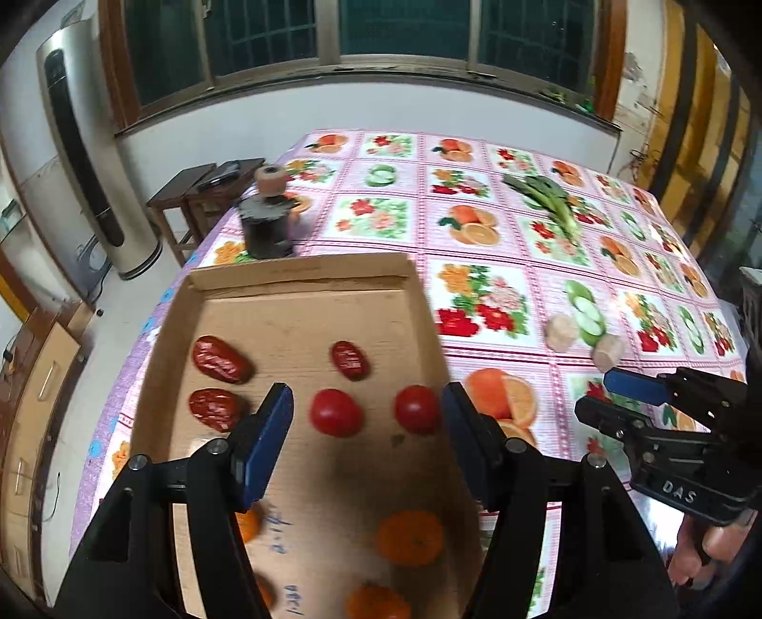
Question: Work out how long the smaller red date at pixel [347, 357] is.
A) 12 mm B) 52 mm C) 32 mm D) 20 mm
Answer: C

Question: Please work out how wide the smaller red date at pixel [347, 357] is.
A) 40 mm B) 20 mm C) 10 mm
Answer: B

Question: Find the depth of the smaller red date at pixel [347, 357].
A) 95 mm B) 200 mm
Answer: B

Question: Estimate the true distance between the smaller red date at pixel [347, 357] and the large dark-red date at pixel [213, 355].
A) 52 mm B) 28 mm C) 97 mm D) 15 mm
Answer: C

